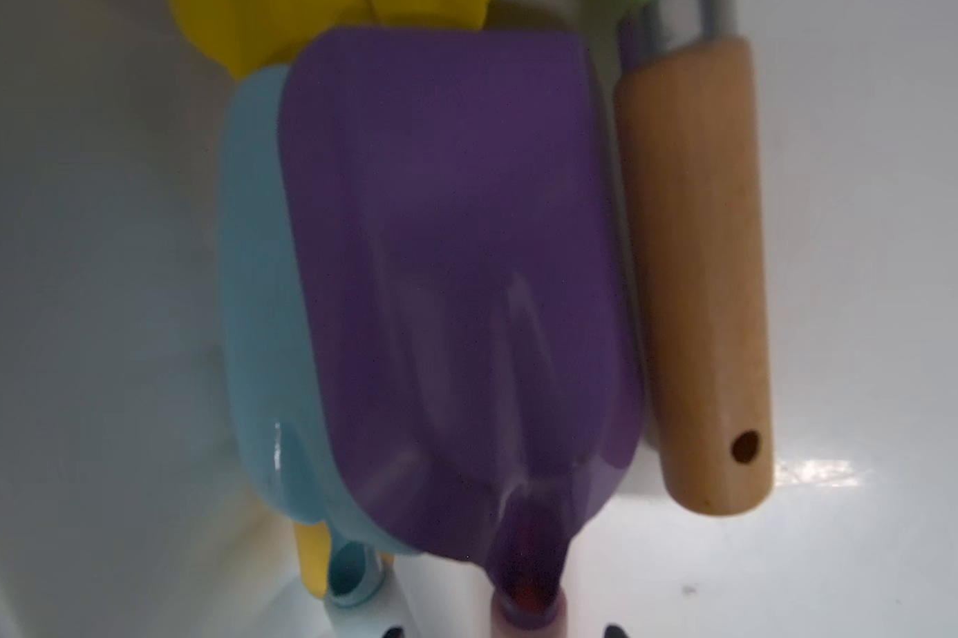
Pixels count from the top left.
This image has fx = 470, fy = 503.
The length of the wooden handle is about 7.4 centimetres.
